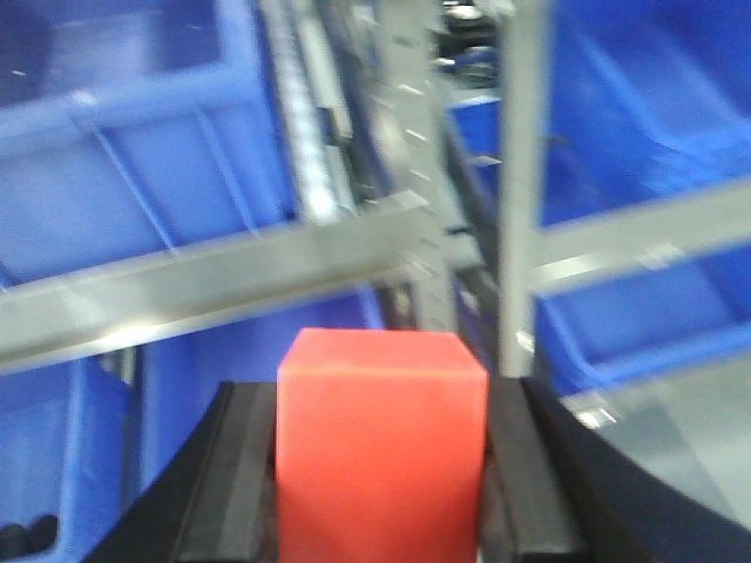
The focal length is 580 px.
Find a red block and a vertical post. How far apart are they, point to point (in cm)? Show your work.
Red block: at (384, 409), depth ≈ 9.3 cm
Vertical post: at (522, 123), depth ≈ 55.9 cm
Difference in the image plane ≈ 21.1 cm
Depth difference = 55.9 - 9.3 = 46.6 cm
Distance = sqrt(difference in the image plane^2 + depth difference^2) = sqrt(21.1^2 + 46.6^2) = 51.2 cm
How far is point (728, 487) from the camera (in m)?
1.152
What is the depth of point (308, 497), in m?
0.095
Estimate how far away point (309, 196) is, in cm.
57.0
